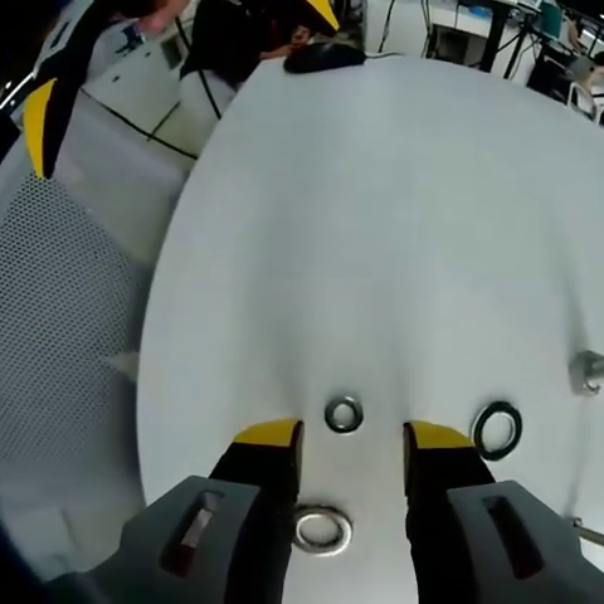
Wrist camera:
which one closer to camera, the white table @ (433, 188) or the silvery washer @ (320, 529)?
The silvery washer

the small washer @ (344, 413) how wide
1.8 cm

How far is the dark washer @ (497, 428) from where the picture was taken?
11.7 cm

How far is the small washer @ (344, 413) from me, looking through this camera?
12.4 cm

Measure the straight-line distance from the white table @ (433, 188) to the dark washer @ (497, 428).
16.0 cm

